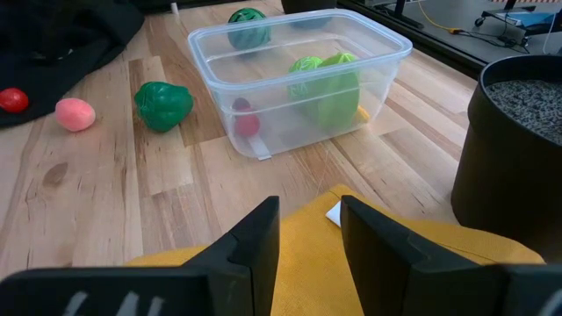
If the picture were gradually cropped from its right side, which of the green ball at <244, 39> or the red tomato at <14, 101> would survive longer? Format: JSON
Answer:
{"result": "the red tomato"}
If this image were split down the middle into two tiles, which tile would hold the red tomato at <14, 101>, left or right? Format: JSON
Answer:
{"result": "left"}
Measuring the green ball's sideways offset from the gripper along the camera's right-to-left axis, is it negative or positive? Format: JSON
Answer:
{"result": "positive"}
